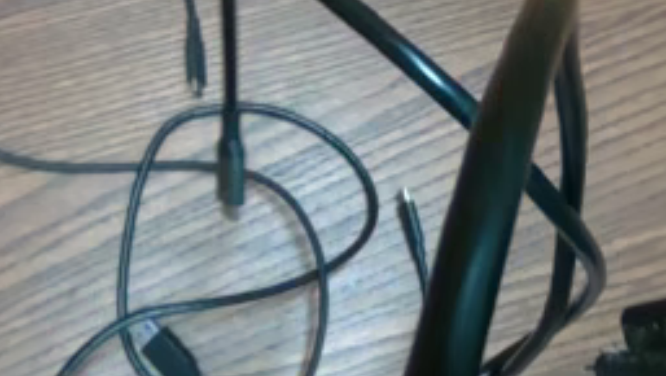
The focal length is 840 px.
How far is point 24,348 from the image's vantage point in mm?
405

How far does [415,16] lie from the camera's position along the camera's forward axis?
18.14 inches

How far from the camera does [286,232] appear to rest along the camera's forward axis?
42.9cm

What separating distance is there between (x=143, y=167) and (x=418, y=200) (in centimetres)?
13.9

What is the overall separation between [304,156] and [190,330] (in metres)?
0.105

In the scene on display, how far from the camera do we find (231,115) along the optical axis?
0.439 m

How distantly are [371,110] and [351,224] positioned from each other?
62 millimetres

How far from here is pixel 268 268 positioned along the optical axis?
0.424 metres

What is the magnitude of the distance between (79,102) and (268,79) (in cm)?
9.5

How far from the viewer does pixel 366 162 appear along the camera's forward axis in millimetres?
441

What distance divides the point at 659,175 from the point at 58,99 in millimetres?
319

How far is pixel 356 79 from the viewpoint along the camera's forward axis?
0.450 m

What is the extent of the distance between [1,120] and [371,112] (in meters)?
0.185

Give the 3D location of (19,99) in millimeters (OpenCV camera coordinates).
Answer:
(-155, -43, 431)

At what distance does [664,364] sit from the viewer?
0.169 m

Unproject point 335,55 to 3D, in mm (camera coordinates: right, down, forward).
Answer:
(2, -69, 452)

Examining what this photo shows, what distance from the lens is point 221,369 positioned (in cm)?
41.1

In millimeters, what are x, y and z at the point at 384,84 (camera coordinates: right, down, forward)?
(28, -54, 451)
